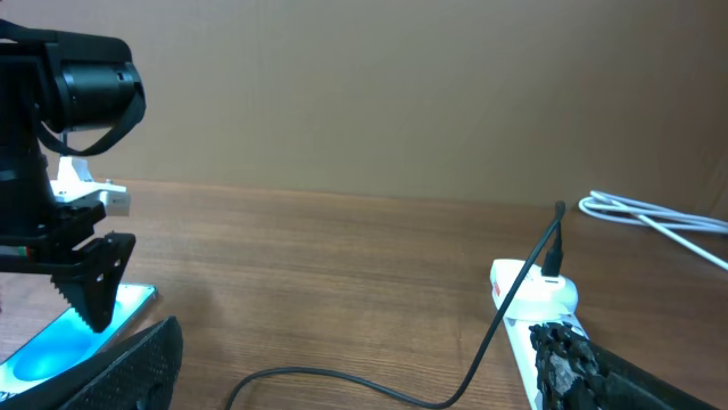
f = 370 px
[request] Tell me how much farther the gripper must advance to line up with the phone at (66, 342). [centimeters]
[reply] about 16.5 cm
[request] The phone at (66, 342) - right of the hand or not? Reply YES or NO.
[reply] NO
